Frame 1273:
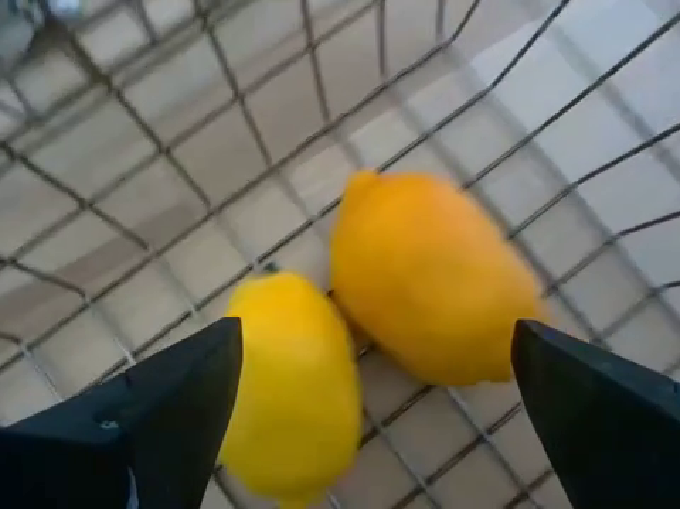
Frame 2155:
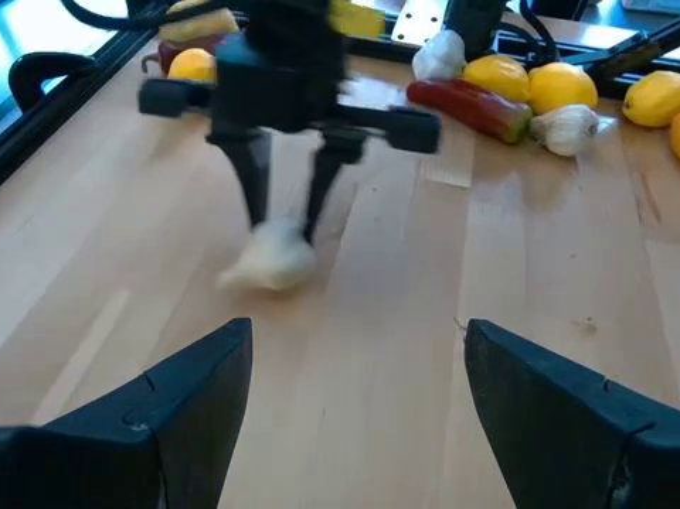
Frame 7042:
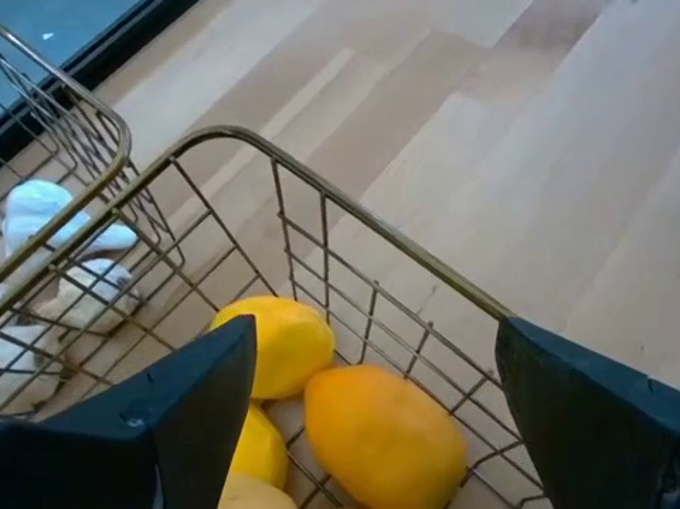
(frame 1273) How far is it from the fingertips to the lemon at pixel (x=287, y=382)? About 3.7 cm
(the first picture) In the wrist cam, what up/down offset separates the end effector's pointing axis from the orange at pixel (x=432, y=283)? Up: 0.5 cm
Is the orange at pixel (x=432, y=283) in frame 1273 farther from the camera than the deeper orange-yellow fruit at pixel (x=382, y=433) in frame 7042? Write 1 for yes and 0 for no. 0
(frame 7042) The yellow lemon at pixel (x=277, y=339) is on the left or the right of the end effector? Left
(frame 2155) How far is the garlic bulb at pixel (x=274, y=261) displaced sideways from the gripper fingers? Left: 4.2 cm
